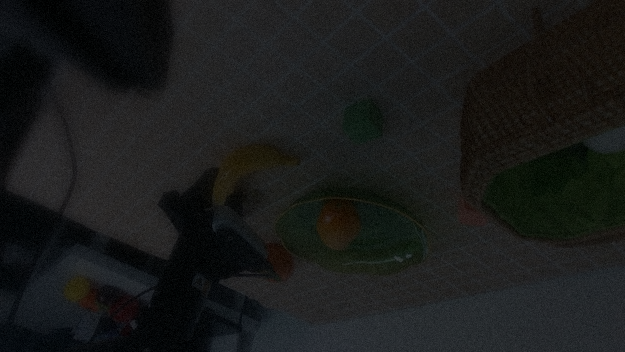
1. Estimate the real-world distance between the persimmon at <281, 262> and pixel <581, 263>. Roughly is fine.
518 mm
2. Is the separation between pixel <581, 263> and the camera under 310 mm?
no
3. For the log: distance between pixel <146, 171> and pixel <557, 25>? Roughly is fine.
636 mm
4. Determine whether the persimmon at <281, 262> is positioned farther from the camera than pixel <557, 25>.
yes
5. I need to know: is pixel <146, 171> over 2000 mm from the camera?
no
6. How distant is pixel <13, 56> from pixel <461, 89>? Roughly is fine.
533 mm
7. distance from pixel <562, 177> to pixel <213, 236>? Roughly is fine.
386 mm
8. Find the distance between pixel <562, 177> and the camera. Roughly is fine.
476 mm
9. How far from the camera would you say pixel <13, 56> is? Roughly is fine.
537 mm
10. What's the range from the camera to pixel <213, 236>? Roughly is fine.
500 mm
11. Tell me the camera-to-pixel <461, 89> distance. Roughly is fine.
488 mm
